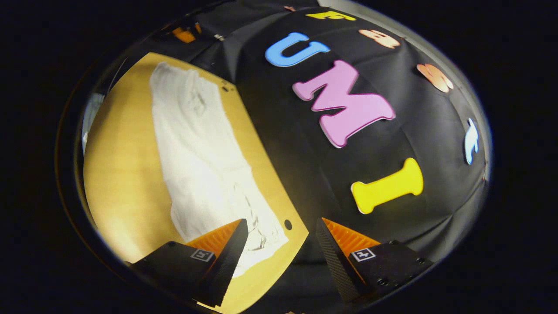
### How far would I have to move to get from the surface at (x=344, y=197) to the surface at (x=345, y=149) in a straight line? Round it. Tell me briefly.
Best guess: 21 cm.

### What's the distance from my viewpoint to the surface at (x=345, y=149)? Round it. Tell me briefly.
The depth is 48 cm.

### the depth at the surface at (x=332, y=214)? Round it. Tell me briefly.
Approximately 53 cm.

### Report the depth value at the surface at (x=186, y=143). Round it. Tell me briefly.
Estimated at 30 cm.

